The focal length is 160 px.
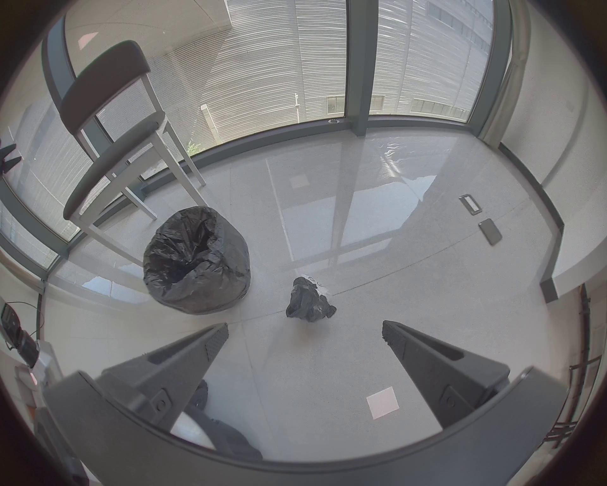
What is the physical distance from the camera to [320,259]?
532 millimetres

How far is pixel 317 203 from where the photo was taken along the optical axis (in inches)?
25.16

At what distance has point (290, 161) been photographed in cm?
78.6

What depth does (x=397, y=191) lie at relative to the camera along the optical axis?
0.64m

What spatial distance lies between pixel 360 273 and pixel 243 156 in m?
0.88

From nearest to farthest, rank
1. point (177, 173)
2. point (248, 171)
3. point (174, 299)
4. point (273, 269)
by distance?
point (174, 299), point (177, 173), point (273, 269), point (248, 171)

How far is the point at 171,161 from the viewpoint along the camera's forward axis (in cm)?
33.4

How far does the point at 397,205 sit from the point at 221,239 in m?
0.64

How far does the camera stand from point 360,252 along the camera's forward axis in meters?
0.53

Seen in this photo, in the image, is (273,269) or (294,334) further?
(273,269)

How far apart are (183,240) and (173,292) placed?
0.15m

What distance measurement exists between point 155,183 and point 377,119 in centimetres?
151.3

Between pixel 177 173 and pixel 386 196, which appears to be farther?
pixel 386 196

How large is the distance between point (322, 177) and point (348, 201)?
6.98 inches

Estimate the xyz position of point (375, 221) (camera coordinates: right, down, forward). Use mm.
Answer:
(273, -82, 580)

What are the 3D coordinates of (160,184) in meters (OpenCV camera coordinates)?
(-0.923, -0.379, 0.819)

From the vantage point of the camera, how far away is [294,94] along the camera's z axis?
28.62 inches

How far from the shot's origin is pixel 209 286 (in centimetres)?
28.0

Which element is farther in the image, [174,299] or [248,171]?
[248,171]

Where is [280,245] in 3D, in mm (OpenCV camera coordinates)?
(-77, 7, 569)

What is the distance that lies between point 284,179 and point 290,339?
2.102 feet

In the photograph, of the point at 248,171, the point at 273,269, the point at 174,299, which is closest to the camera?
the point at 174,299

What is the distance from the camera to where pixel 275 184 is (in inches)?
28.05
